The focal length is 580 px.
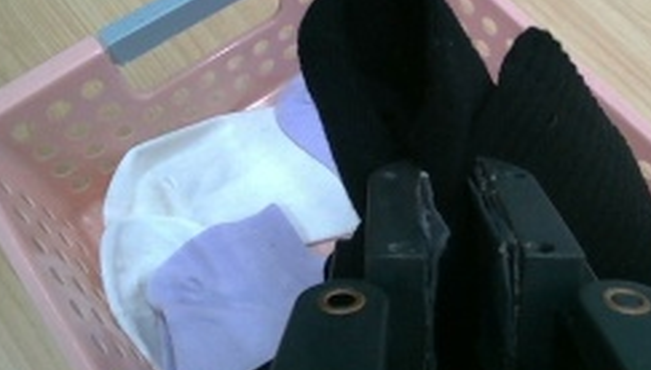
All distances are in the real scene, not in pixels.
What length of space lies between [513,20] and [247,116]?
0.479 feet

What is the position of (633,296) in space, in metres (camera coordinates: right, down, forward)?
(0.038, 0.014, 0.067)

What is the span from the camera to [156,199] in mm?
293

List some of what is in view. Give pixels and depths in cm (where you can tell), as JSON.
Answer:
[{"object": "black sock", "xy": [419, 79]}, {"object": "basket", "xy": [30, 121], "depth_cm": 24.4}]

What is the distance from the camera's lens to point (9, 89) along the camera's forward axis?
0.778 feet

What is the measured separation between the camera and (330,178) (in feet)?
0.973

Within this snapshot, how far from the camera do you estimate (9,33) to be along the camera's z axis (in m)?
0.355

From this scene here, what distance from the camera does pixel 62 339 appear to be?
0.641 ft

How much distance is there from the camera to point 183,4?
0.817ft

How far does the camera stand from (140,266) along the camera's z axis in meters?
0.274

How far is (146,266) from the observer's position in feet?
0.901

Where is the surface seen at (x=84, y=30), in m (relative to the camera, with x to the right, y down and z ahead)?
(-0.138, -0.089, 0.353)

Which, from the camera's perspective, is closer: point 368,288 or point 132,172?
point 368,288

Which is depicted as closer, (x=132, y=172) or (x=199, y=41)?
(x=132, y=172)

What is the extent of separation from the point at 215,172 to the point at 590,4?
0.243 metres

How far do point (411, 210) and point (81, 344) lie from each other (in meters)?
0.148

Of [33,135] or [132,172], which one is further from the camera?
[132,172]

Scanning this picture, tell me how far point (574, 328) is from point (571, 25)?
0.311 m
